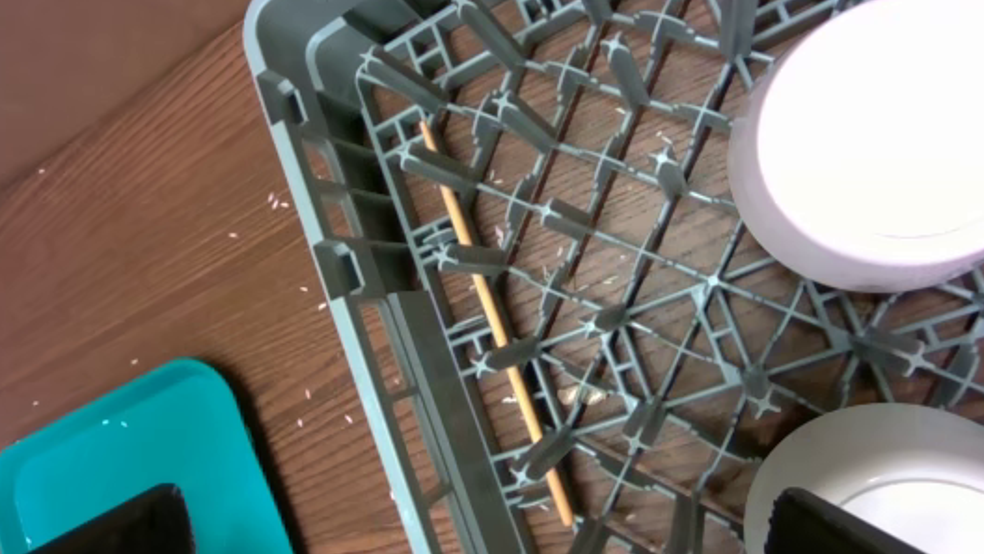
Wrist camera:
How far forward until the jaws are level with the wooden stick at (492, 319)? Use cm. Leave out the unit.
22.8
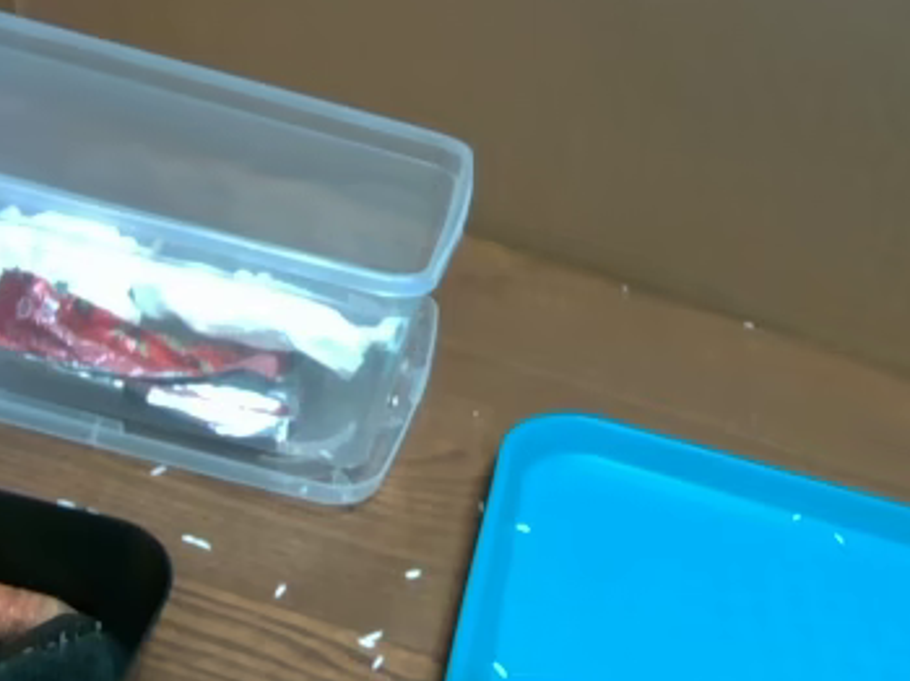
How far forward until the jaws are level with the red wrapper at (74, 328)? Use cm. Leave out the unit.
23.7
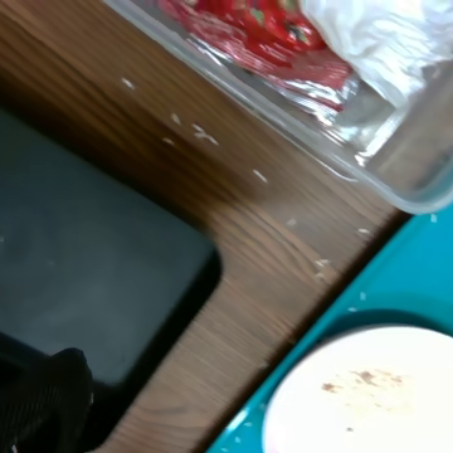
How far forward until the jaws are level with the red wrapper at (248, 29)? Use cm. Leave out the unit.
17.3
